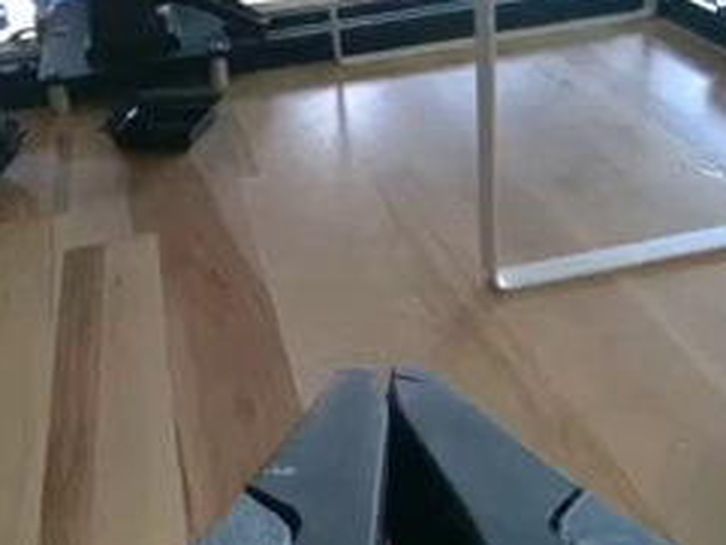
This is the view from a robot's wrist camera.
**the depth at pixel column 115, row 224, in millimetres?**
Pixel column 115, row 224 sits 472 mm from the camera.

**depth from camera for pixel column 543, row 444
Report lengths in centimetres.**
The distance from the camera to pixel column 543, row 444 is 31 cm.

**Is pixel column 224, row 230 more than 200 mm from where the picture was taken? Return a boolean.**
True

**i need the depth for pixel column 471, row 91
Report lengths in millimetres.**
Pixel column 471, row 91 is at a depth of 593 mm.

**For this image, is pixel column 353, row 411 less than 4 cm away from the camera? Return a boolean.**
False

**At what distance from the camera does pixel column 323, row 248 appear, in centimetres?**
Pixel column 323, row 248 has a depth from the camera of 44 cm.

